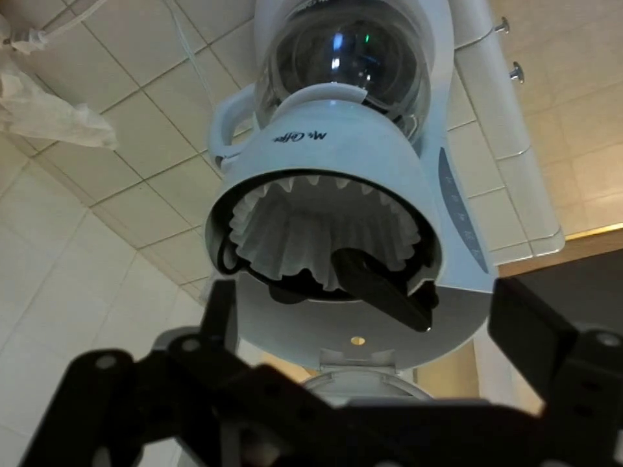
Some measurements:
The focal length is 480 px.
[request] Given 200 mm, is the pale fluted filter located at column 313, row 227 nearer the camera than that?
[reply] No.
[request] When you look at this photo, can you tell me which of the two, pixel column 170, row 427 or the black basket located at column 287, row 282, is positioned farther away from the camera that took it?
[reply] The black basket located at column 287, row 282.
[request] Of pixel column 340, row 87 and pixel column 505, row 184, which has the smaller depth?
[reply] Pixel column 340, row 87.
